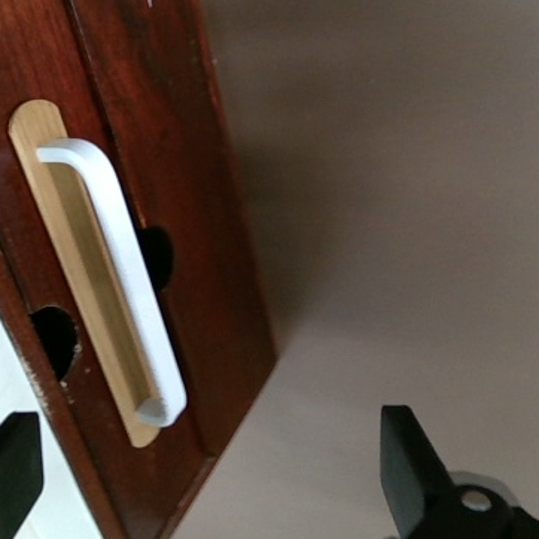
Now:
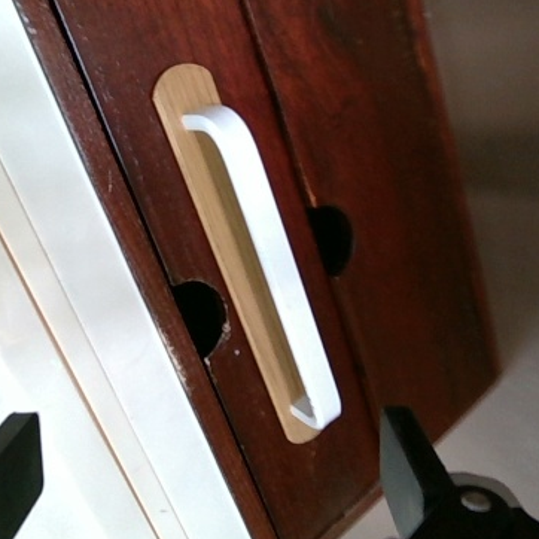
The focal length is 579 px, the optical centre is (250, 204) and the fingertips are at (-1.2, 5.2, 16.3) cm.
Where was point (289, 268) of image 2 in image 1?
[144, 282]
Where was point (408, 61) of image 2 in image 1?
[204, 100]
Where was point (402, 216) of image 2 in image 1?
[206, 232]
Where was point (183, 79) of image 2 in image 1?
[36, 114]
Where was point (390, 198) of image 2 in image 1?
[197, 217]
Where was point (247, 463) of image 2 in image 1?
[101, 476]
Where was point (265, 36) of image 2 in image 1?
[101, 76]
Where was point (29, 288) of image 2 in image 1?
out of view
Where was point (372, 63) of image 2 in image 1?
[180, 100]
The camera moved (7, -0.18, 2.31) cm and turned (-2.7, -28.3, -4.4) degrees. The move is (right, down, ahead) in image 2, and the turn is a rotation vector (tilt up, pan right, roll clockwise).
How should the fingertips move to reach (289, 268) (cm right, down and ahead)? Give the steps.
Match in image 1: (144, 282)
Lens distortion: small
With the camera's turn undone = (144, 282) rotated by (2.7, 28.3, 4.4) degrees = (432, 259)
Parallax in x = 432 − 289 = 143 px
Pixels from centre = 432 − 250 = 182 px
Depth = (focal length × move right − pixels from centre × move ahead) / parallax = (579 × 7 − 182 × 2.31) / 143 = (4053 − 420.42) / 143 = 3632.58 / 143 = 25.4 cm
Right of the camera = (x − centre x) × depth / focal length = (289 − 250) × 25.4 / 579 = 1.7 cm
Down from the camera = (y − centre y) × depth / focal length = (268 − 204) × 25.4 / 579 = 2.8 cm
Offset = (right, down, depth) − fingertips = (1.7, 2.8, 25.4) − (-1.2, 5.2, 16.3) = (2.9, -2.4, 9.1) cm
If I closed now, would that point be between the fingertips? no
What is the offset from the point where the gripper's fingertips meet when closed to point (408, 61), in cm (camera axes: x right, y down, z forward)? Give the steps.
Match in image 1: (204, 100)
Lens distortion: small
With the camera's turn undone = (204, 100) rotated by (2.7, 28.3, 4.4) degrees = (516, 68)
Parallax in x = 516 − 408 = 108 px
Pixels from centre = 516 − 250 = 266 px
Depth = (focal length × move right − pixels from centre × move ahead) / parallax = (579 × 7 − 266 × 2.31) / 108 = (4053 − 614.46) / 108 = 3438.54 / 108 = 31.8 cm
Right of the camera = (x − centre x) × depth / focal length = (408 − 250) × 31.8 / 579 = 8.7 cm
Down from the camera = (y − centre y) × depth / focal length = (61 − 204) × 31.8 / 579 = -7.9 cm
Offset = (right, down, depth) − fingertips = (8.7, -7.9, 31.8) − (-1.2, 5.2, 16.3) = (9.9, -13.1, 15.5) cm
If I closed now, would that point be between the fingertips? no
